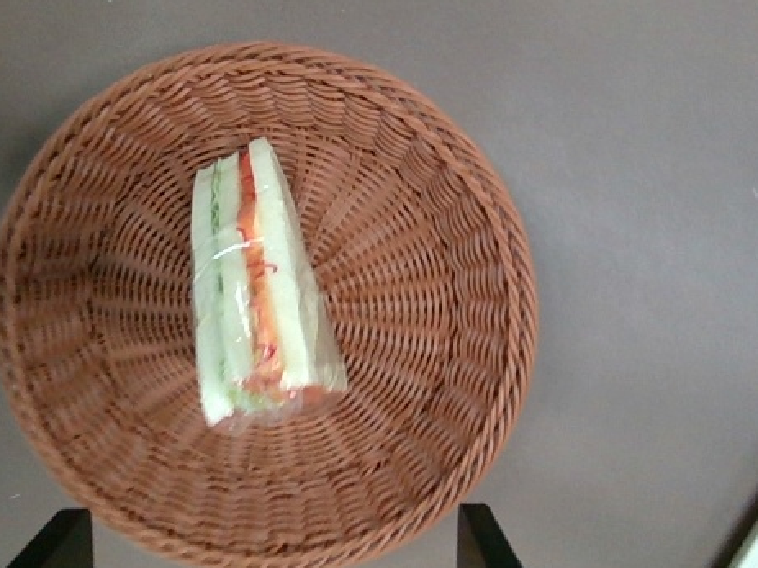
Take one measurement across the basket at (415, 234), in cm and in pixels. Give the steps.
True size ≈ 29.3 cm
Opposite edges: (76, 498), (451, 123)
Size in pixels = √((451 − 76)² + (498 − 123)²) = 530 px
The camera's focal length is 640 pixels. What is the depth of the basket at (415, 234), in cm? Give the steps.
Distance = focal length × true size ÷ size in pixels = 640 × 29.3 ÷ 530 = 35.4 cm
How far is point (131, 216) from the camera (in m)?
0.373
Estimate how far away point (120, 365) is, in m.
0.385
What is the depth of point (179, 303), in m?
0.378
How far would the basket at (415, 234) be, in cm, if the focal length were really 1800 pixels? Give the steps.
Distance = focal length × true size ÷ size in pixels = 1800 × 29.3 ÷ 530 = 99.5 cm
